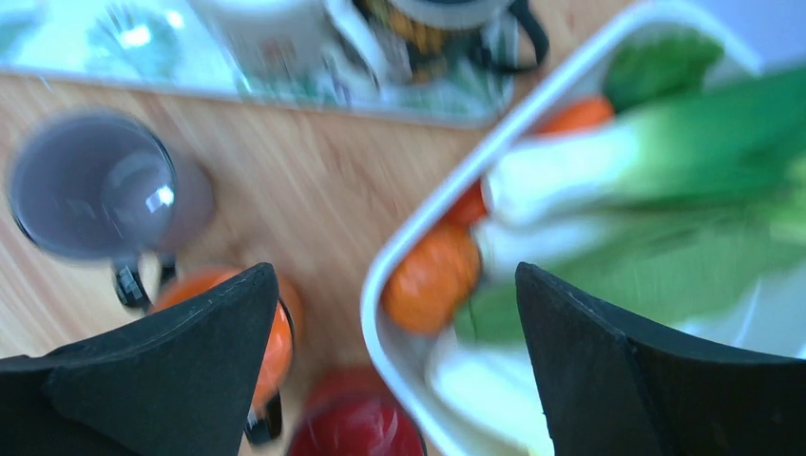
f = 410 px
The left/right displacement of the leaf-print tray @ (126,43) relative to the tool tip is 0.207 metres left.
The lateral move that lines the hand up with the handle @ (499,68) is 0.091 metres right.
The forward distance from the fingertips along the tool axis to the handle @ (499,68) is 0.243 metres.
